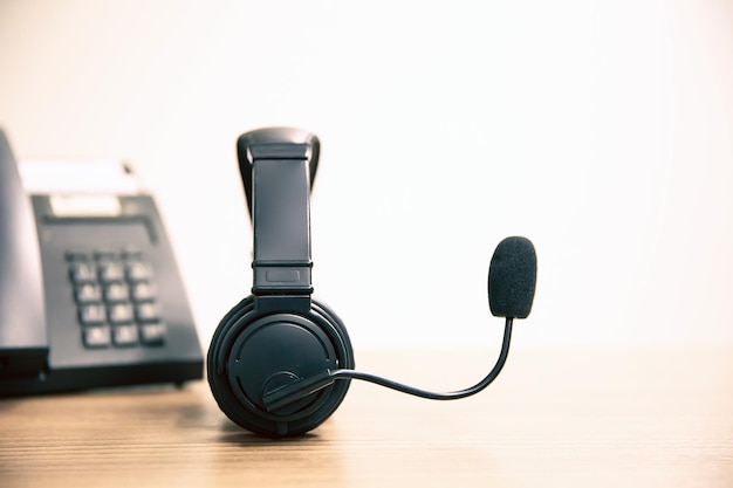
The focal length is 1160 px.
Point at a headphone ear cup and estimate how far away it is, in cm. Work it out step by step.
Position in the image: (276, 365)
Opposite edges: (209, 382), (351, 348)
Span in pixels = √((351 - 209)² + (382 - 348)²) = 146 px
Actual span ≈ 7.9 cm
Distance from the camera = focal length · actual span / span in pixels = 1160 · 7.9 / 146 = 62.8 cm
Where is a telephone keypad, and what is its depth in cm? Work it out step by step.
Position in the image: (116, 299)
Opposite edges: (88, 252), (143, 345)
Span in pixels = √((143 - 88)² + (345 - 252)²) = 108 px
Actual span ≈ 7.7 cm
Distance from the camera = focal length · actual span / span in pixels = 1160 · 7.7 / 108 = 82.7 cm
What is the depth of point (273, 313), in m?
0.627
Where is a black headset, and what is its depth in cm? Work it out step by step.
Position in the image: (298, 329)
Opposite edges: (223, 411), (508, 238)
Span in pixels = √((508 - 223)² + (411 - 238)²) = 333 px
Actual span ≈ 18.0 cm
Distance from the camera = focal length · actual span / span in pixels = 1160 · 18.0 / 333 = 62.7 cm
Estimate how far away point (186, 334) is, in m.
0.825
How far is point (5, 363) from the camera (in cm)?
75.1
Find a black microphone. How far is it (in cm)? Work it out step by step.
Position in the image: (501, 304)
Opposite edges: (267, 410), (536, 272)
Span in pixels = √((536 - 267)² + (410 - 272)²) = 302 px
Actual span ≈ 16.1 cm
Distance from the camera = focal length · actual span / span in pixels = 1160 · 16.1 / 302 = 61.8 cm
